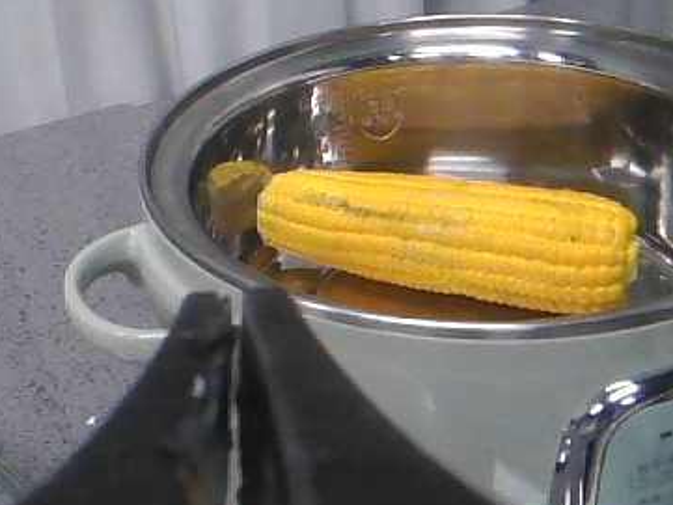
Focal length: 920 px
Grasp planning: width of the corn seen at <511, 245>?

Looks like 4.7 cm.

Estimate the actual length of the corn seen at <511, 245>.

close to 15.5 cm

